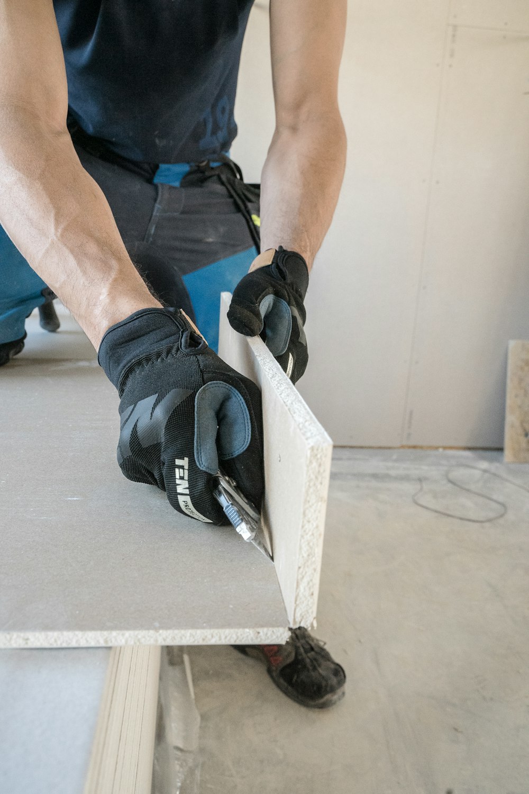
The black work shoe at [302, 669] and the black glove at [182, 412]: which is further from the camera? black work shoe
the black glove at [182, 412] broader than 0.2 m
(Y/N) N
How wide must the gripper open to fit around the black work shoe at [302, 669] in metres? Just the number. 0.089
